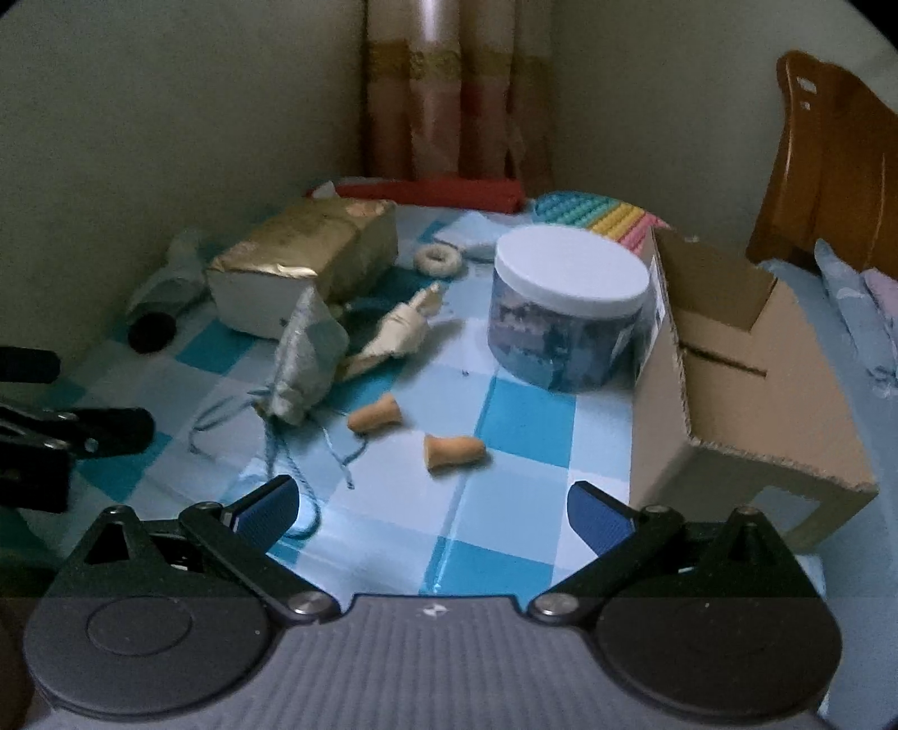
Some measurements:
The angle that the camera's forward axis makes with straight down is 48°.
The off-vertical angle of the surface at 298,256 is 87°.
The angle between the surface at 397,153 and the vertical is 2°.
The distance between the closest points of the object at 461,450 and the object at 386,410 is 21 mm.
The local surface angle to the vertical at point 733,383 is 85°.
